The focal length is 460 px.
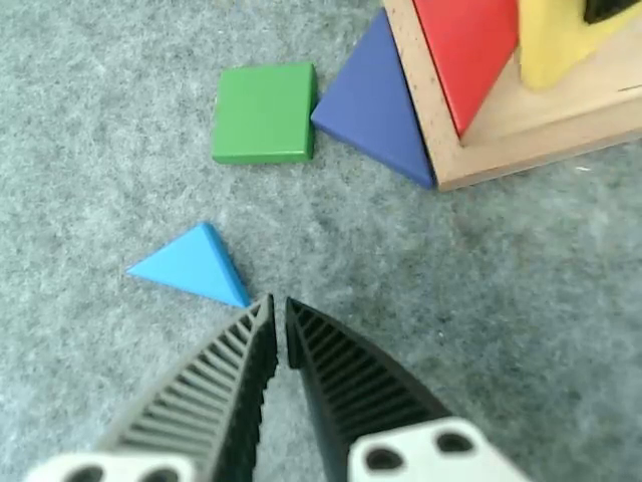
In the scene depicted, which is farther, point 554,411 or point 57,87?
point 57,87

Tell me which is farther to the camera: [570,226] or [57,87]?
[57,87]

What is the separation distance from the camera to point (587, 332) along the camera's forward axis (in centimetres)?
13.9

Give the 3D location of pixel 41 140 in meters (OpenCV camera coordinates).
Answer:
(-0.115, -0.041, 0.196)

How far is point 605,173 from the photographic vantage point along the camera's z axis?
145mm

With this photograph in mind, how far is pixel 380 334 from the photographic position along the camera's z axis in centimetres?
15.0

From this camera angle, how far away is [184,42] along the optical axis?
18.4cm

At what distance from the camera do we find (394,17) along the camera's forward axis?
0.158 metres

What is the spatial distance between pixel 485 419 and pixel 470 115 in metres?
0.095

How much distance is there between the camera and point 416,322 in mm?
148

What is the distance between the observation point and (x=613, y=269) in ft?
0.460

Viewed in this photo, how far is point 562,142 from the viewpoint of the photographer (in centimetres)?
14.0

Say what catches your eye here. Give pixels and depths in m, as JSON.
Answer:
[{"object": "dark blue triangle", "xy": [376, 100], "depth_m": 0.155}, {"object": "green square", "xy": [263, 112], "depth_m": 0.162}, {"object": "light blue triangle", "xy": [192, 265], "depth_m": 0.163}]

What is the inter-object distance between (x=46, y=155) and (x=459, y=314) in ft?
0.580

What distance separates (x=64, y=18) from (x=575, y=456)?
0.844 feet

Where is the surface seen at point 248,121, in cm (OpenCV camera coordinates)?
(-2.2, -4.1, 16.3)

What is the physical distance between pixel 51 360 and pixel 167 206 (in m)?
0.073
